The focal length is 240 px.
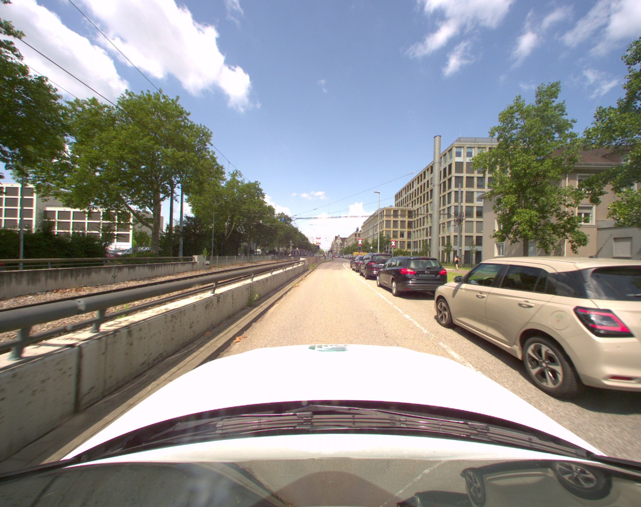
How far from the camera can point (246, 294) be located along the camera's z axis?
632 cm

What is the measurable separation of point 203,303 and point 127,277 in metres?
12.7

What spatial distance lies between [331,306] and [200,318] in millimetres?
3745

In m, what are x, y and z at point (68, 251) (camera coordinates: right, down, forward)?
(-20.78, -0.18, 20.37)

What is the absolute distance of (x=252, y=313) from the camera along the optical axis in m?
5.84

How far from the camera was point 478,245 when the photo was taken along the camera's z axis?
6003 centimetres

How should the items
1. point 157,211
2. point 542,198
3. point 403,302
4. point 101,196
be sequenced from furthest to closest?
point 157,211 → point 101,196 → point 542,198 → point 403,302

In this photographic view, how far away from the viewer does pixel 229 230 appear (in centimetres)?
5302

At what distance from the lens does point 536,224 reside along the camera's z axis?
22162 mm

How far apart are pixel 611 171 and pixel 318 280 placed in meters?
17.2

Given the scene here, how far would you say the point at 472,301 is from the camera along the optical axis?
401 centimetres

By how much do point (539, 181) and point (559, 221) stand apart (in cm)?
389

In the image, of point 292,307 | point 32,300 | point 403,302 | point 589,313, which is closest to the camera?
point 589,313

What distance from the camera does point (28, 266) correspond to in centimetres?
919

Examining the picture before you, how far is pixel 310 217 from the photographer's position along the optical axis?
3317 cm

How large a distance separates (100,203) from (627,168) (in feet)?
132

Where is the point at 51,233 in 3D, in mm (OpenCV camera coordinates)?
(-20821, -1518, 19106)

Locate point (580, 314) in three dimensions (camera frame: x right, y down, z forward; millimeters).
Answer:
(2526, 586, 2309)

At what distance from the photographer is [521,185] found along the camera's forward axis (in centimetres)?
2164

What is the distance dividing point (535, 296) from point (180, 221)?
135 feet

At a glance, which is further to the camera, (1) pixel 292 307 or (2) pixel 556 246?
(2) pixel 556 246

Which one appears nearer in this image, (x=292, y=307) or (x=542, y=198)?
(x=292, y=307)
